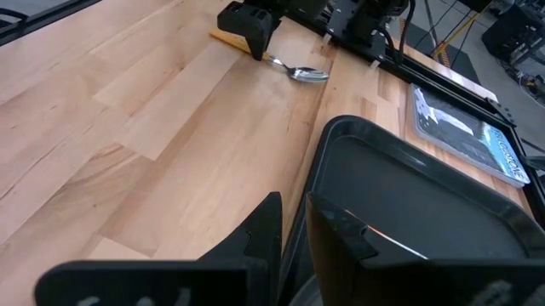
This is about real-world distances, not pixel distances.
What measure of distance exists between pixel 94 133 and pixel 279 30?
366 mm

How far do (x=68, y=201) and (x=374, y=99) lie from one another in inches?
17.59

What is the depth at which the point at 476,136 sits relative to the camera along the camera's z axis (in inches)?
20.09

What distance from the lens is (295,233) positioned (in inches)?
9.95

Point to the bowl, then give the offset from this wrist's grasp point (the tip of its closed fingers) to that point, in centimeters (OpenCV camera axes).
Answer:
(302, 73), offset (4.0, -14.7, 32.3)

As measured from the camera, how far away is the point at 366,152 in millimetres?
384

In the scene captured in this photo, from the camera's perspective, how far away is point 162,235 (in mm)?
229

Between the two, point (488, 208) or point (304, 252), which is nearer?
point (304, 252)

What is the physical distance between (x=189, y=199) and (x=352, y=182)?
196 millimetres

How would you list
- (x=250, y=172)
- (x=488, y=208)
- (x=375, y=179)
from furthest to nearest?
(x=488, y=208) → (x=375, y=179) → (x=250, y=172)

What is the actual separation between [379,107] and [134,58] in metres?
0.375

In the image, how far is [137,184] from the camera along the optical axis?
246 mm

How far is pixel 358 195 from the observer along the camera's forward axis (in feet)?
1.090

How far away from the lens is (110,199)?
0.757ft

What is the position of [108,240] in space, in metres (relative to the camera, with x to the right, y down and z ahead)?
(-0.126, 0.067, 0.212)

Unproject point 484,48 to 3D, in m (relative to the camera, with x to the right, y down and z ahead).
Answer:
(3.049, -1.525, 3.871)

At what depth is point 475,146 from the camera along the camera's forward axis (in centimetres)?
48.5

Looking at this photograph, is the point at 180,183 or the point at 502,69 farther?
the point at 502,69
